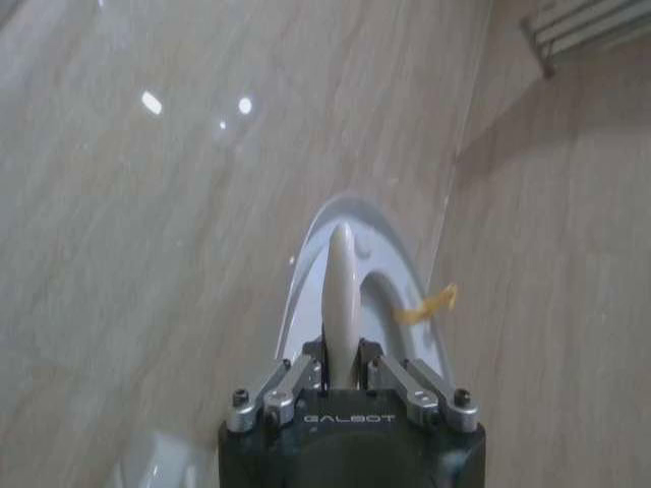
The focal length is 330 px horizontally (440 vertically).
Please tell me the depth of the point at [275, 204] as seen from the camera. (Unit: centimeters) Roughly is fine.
~77 centimeters
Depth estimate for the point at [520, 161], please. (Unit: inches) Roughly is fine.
~42 inches
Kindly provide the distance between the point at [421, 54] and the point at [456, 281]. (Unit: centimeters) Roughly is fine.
~60 centimeters
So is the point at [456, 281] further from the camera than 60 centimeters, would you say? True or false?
true
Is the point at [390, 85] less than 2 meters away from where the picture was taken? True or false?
true
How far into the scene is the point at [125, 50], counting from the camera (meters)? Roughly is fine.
~0.60 meters
